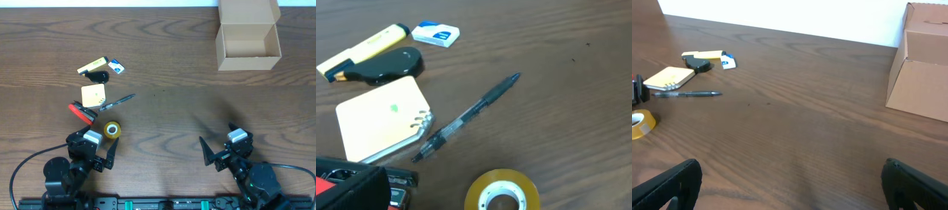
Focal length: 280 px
Q: what's the in-plane offset to the tape roll @ (500, 205) from the tool tip's line
A: Left: 1.0 centimeters; down: 10.9 centimeters.
Q: find the forward offset of the tape roll @ (500, 205) from the fingertips along the gripper's pointing direction
A: Approximately 8.2 centimeters.
